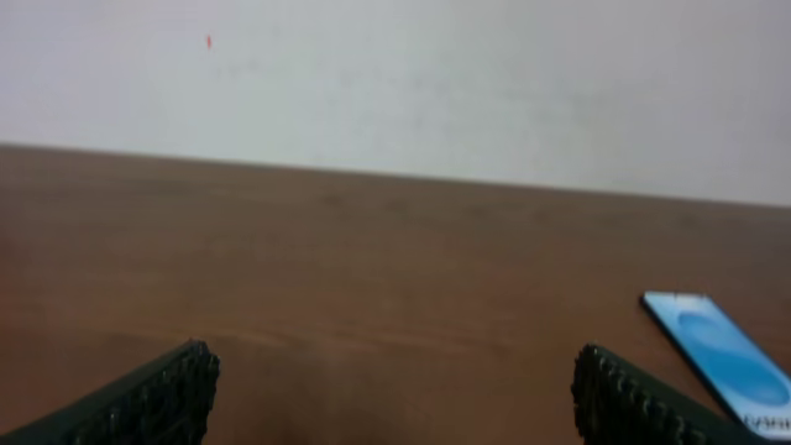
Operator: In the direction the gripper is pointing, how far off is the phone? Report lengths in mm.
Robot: about 163 mm
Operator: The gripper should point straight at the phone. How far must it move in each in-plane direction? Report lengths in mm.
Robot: right by 284 mm, down by 185 mm
